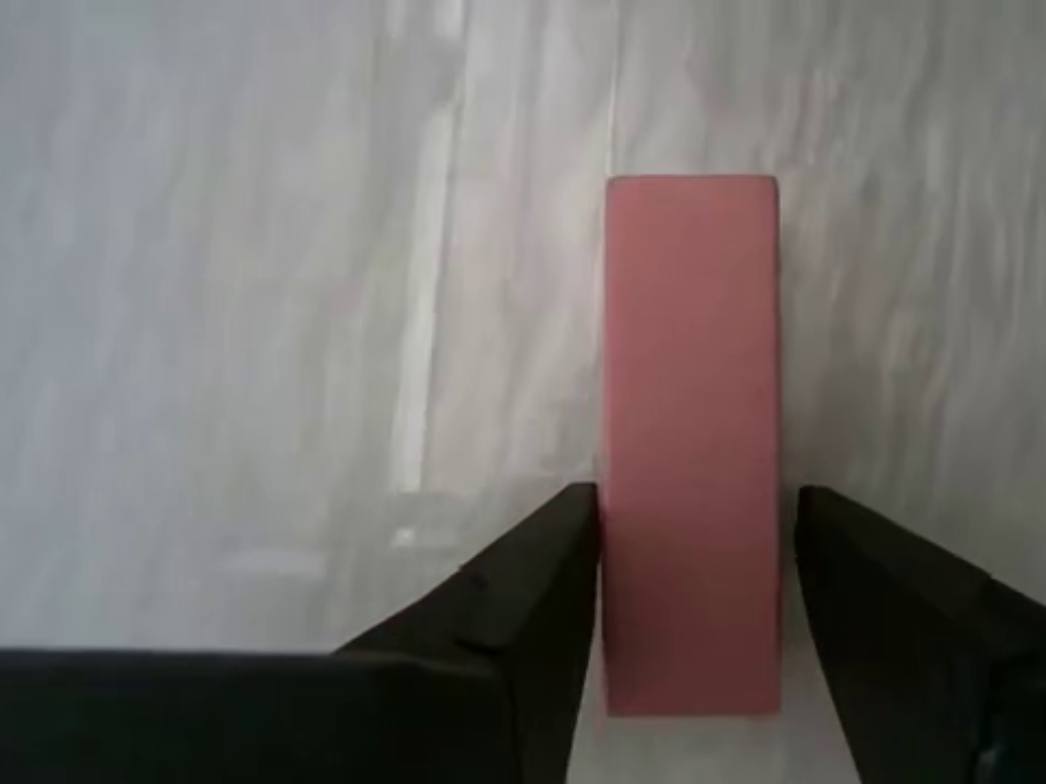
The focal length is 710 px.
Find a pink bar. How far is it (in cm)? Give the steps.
Position in the image: (689, 414)
Opposite edges: (687, 174), (692, 714)
Size in pixels = sqrt((692 - 687)^2 + (714 - 174)^2) = 540 px
Physical size: about 6.9 cm
Depth = focal length * physical size / size in pixels = 710 * 6.9 / 540 = 9.1 cm
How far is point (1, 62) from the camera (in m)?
0.113
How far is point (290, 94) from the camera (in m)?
0.111
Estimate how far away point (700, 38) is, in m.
0.109
